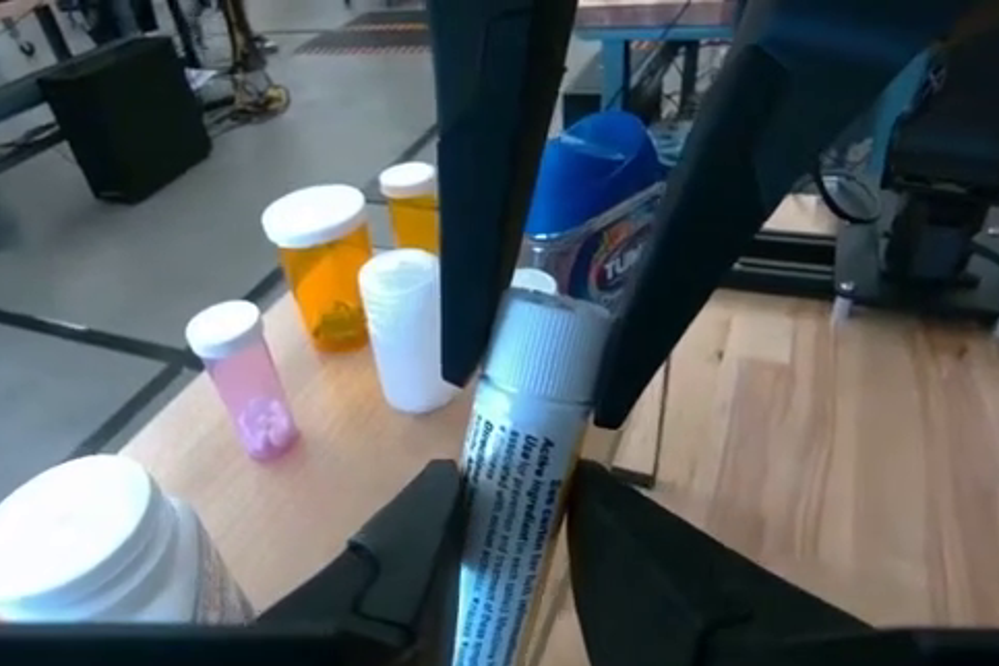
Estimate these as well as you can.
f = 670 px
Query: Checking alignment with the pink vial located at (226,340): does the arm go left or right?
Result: Left.
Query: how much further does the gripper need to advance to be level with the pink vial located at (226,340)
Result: 131 mm.
